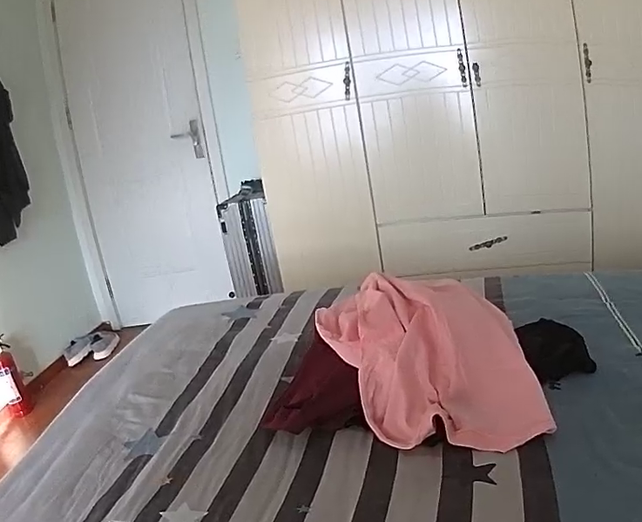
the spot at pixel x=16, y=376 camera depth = 2.1 m.
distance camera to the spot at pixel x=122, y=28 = 2.5 m.
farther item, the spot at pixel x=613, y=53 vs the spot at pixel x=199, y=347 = The spot at pixel x=613, y=53.
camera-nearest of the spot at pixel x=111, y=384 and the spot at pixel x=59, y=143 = The spot at pixel x=111, y=384.
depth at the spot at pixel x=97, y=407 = 1.0 m.
